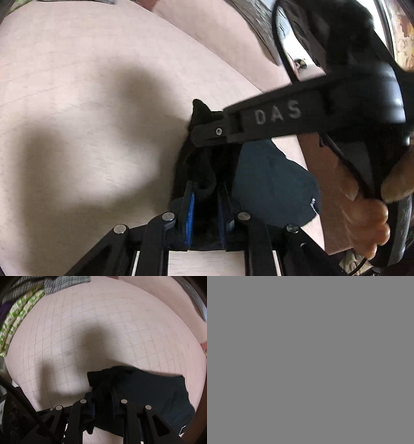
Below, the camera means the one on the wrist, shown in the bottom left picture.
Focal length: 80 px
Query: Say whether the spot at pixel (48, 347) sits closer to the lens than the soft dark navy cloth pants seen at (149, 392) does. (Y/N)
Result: N
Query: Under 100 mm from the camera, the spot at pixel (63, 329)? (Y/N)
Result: N
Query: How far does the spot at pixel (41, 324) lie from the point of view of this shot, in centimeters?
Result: Approx. 18 cm
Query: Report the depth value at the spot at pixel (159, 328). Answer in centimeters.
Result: Approx. 17 cm
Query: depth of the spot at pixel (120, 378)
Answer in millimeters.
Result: Approx. 124 mm
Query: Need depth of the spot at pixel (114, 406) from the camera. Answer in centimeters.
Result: Approx. 7 cm
